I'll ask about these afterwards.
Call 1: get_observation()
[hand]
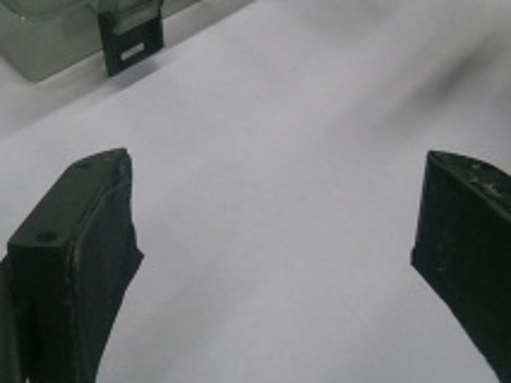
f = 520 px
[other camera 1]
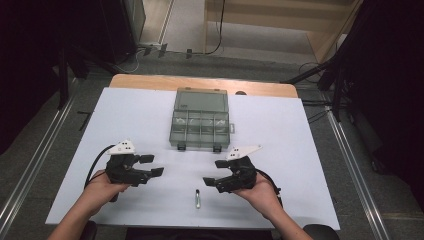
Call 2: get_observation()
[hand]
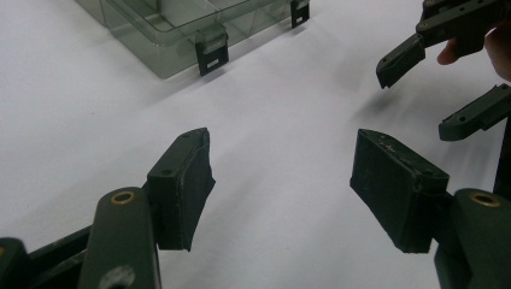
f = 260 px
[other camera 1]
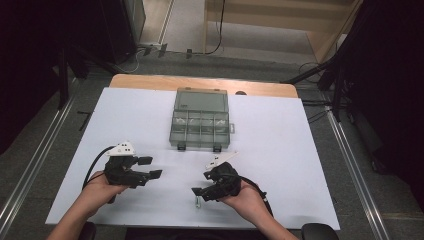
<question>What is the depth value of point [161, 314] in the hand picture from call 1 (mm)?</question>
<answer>Roughly 155 mm.</answer>
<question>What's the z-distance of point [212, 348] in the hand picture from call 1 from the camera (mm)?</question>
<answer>I'd say 154 mm.</answer>
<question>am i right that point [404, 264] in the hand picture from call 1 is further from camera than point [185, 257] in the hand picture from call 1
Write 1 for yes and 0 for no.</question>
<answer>1</answer>
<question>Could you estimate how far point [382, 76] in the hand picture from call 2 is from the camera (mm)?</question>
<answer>It's roughly 200 mm from the lens.</answer>
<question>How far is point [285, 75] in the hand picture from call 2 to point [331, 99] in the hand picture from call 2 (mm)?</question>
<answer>About 46 mm apart.</answer>
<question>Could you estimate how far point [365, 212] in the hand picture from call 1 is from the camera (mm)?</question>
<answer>Roughly 203 mm from the viewpoint.</answer>
